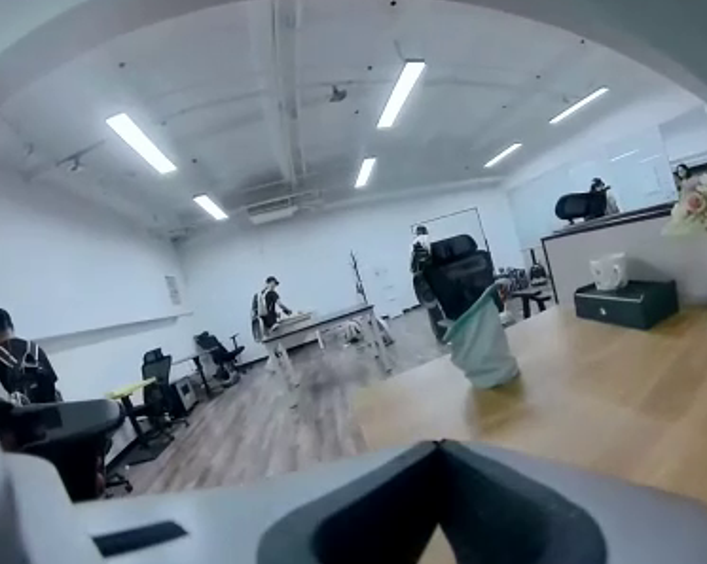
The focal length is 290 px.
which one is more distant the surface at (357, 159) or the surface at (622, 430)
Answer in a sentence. Between the surface at (357, 159) and the surface at (622, 430), the more distant from the lens is the surface at (357, 159).
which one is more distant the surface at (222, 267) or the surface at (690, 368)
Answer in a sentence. Between the surface at (222, 267) and the surface at (690, 368), the more distant from the lens is the surface at (222, 267).
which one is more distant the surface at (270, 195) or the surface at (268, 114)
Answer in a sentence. Between the surface at (270, 195) and the surface at (268, 114), the more distant from the lens is the surface at (270, 195).
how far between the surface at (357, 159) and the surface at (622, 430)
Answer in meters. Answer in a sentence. Between the surface at (357, 159) and the surface at (622, 430), the distance is 5.97 m.
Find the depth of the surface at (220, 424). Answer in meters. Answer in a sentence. From the viewpoint of this photo, the surface at (220, 424) is 3.06 m away.
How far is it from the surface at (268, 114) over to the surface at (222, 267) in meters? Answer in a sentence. The actual distance between the surface at (268, 114) and the surface at (222, 267) is close to 3.46 m.
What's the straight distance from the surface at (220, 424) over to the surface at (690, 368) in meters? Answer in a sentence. Between the surface at (220, 424) and the surface at (690, 368), the distance is 3.80 m.
